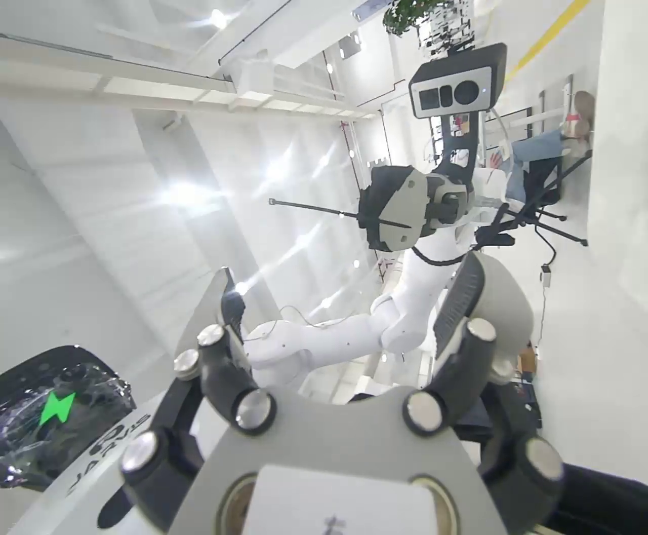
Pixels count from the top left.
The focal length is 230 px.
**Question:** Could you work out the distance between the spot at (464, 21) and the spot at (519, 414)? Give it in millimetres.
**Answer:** 6987

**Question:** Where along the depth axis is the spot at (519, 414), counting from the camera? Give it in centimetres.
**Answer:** 6.5

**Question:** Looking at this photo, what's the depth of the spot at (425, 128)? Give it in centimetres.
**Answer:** 640.9

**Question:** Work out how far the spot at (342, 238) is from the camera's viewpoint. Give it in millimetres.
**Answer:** 6826

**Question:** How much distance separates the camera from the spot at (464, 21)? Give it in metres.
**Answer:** 4.602

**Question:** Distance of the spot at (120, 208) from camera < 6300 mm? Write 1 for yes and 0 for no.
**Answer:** 1

